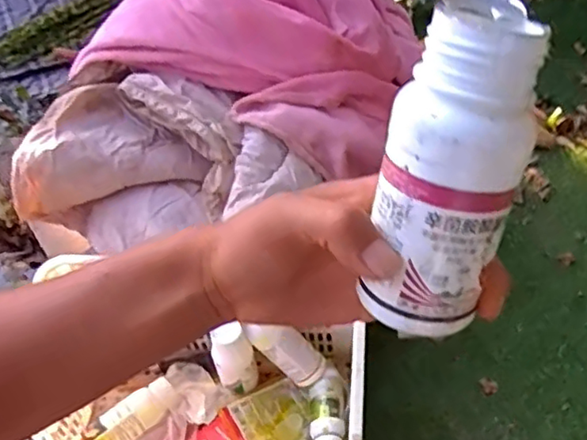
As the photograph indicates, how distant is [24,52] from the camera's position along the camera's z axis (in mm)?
2676

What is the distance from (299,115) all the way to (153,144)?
29.8 cm

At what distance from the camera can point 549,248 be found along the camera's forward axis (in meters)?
1.409

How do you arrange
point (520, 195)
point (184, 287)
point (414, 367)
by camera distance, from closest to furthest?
point (184, 287), point (414, 367), point (520, 195)

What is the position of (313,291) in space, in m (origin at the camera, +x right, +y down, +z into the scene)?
(0.010, 0.036, 0.304)

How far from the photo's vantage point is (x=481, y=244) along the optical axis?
0.240 m

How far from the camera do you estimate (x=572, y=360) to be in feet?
3.876

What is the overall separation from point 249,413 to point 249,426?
2.7cm

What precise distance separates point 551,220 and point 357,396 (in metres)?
0.889

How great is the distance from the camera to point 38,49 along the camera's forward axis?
2682 mm

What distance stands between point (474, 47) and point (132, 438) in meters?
1.016

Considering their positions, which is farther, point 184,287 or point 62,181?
point 62,181

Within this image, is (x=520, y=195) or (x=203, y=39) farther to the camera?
(x=520, y=195)

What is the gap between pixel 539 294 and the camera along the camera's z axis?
1.305 m

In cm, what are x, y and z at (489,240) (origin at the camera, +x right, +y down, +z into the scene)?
(7.9, 0.8, 24.1)

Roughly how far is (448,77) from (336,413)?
3.053ft

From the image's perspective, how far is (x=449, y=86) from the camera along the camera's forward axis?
21.6 centimetres

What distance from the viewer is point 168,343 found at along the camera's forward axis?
333 mm

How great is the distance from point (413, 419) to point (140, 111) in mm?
806

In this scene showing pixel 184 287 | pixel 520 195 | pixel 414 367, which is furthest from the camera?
pixel 520 195

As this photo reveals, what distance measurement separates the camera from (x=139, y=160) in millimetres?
1253

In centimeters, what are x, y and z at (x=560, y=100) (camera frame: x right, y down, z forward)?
(85.1, -37.6, 194.7)

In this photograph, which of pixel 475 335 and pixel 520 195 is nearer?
pixel 475 335
